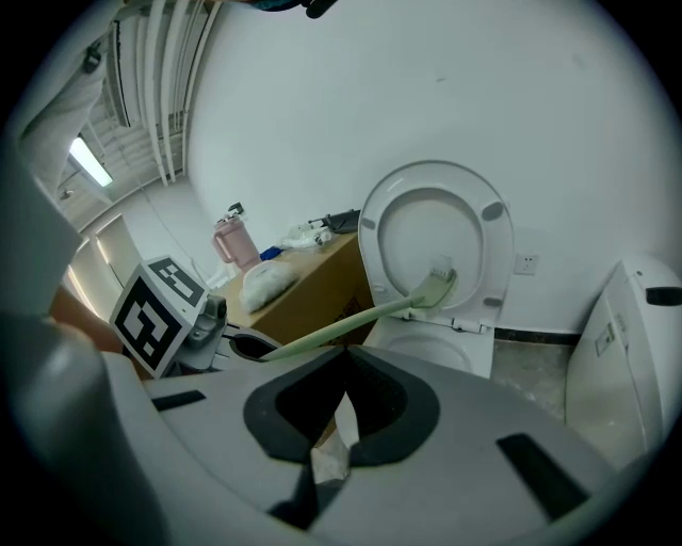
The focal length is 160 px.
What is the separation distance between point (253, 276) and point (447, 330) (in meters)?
0.556

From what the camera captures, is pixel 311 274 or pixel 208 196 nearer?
pixel 311 274

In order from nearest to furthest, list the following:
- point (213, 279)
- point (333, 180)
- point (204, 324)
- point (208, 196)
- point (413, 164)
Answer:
point (204, 324), point (413, 164), point (333, 180), point (208, 196), point (213, 279)

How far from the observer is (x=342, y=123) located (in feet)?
1.560

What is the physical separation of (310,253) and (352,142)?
44.9 centimetres

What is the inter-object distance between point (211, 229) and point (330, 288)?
3.469 metres

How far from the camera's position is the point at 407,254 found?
38.2cm

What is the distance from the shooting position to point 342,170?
600 millimetres

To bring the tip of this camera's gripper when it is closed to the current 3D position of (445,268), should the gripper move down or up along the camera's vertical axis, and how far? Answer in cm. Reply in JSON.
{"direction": "up", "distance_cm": 5.3}

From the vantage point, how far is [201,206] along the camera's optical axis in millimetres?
2388

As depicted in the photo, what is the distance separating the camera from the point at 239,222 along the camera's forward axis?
1.465 feet

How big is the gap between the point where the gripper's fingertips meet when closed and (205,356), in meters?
0.108

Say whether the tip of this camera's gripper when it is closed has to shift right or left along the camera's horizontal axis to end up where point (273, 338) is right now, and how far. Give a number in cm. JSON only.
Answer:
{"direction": "left", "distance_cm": 16.7}

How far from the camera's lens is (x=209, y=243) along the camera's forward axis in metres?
2.605

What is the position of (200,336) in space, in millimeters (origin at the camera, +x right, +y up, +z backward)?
(-128, -60, -108)

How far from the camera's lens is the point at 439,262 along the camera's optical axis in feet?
0.797

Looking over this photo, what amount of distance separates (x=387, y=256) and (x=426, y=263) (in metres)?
0.103

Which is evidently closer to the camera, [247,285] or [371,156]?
[247,285]

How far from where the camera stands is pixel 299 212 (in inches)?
35.12

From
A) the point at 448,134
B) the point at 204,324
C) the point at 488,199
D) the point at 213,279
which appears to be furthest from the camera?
the point at 213,279

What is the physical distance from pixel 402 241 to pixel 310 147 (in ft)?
1.983

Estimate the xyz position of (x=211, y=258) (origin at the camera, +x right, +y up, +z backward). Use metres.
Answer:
(-2.610, 0.192, -2.627)

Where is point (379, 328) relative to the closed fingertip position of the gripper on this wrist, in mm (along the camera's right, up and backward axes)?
(123, -147, -400)

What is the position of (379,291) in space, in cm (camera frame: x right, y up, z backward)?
(10.7, -7.1, -47.9)

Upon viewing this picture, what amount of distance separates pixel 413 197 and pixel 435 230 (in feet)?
0.274

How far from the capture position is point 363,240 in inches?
16.77
